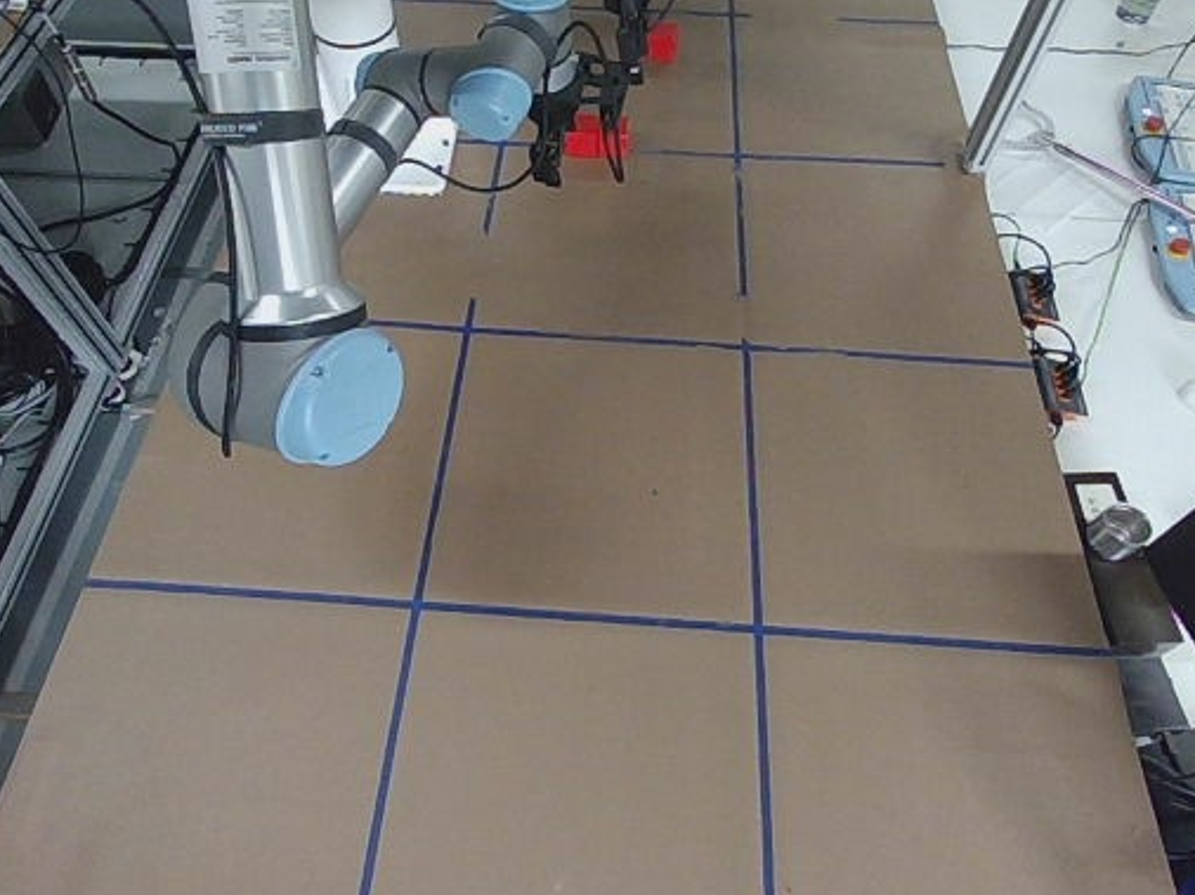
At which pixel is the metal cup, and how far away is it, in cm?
(1113, 530), 108.5 cm
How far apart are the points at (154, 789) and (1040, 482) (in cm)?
109.3
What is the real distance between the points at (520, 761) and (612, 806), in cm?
10.6
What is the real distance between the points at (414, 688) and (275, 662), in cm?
16.3
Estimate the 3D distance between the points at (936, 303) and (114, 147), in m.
2.330
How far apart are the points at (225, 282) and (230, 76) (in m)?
0.231
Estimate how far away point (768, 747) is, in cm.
93.5
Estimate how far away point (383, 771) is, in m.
0.921
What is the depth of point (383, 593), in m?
1.033
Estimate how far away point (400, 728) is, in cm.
94.4
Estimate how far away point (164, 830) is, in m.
0.888
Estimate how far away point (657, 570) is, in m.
1.051
